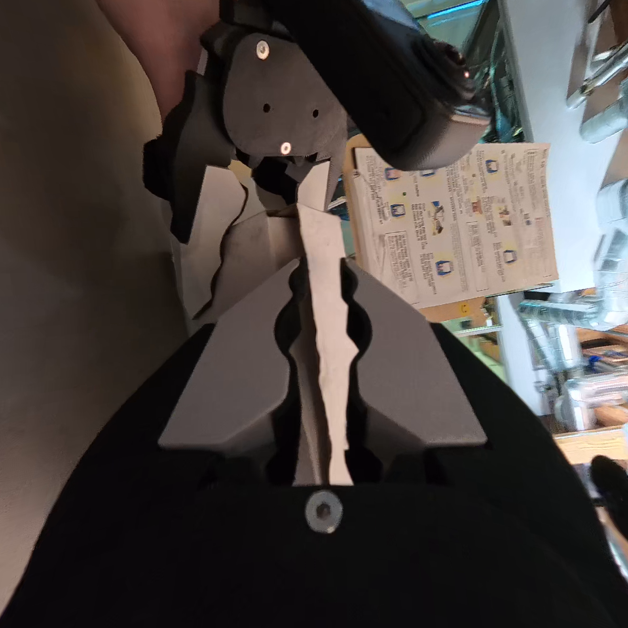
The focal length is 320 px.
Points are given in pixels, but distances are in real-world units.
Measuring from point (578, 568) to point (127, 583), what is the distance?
64mm

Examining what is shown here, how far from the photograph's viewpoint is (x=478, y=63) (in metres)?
3.742

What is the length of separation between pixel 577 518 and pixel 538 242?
717 millimetres

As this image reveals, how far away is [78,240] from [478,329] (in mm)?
4394

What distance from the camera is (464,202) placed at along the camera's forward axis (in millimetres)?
555

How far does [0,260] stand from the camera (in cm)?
11.9

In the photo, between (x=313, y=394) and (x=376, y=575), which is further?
(x=313, y=394)

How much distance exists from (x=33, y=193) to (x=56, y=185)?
0.042 ft

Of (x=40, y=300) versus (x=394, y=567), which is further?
(x=40, y=300)

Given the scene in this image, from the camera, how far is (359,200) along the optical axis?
0.498 m

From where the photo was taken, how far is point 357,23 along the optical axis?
8.5 cm

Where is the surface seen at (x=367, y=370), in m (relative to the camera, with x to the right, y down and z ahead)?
(0.014, 0.014, 0.081)

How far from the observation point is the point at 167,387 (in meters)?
0.079

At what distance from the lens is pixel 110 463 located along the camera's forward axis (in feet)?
0.213

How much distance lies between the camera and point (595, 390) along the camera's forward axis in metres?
2.783

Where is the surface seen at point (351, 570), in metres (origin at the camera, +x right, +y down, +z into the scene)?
(0.005, 0.035, 0.047)

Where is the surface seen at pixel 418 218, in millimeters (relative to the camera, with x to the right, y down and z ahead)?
(185, -170, 537)

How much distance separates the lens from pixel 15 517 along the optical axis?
0.383 feet

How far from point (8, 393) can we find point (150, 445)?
0.290ft

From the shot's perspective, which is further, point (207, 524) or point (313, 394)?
point (313, 394)

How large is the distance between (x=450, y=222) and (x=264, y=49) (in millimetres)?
513
